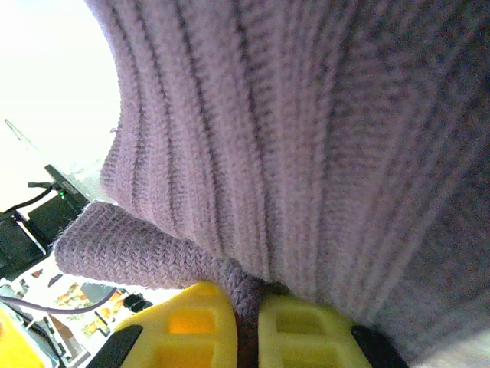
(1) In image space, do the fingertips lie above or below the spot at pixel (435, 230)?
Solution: below
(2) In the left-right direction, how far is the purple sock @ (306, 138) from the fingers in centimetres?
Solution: right by 0.9
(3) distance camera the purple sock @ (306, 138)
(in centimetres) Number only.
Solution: 4.6
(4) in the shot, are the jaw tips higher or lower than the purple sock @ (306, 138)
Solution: lower
